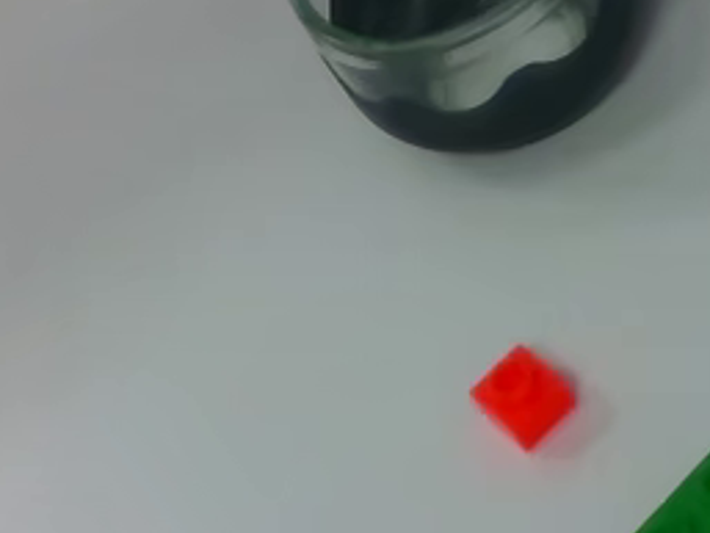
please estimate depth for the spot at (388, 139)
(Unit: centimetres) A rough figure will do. I'd estimate 41 cm.
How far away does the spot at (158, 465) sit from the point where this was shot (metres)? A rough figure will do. 0.39 m from the camera.
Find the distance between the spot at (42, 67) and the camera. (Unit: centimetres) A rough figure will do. 48 cm or so.
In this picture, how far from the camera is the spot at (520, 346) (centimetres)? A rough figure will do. Maybe 35 cm.
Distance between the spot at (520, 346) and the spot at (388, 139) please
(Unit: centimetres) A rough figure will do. Around 8 cm, point to point.
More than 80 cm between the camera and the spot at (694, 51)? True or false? false
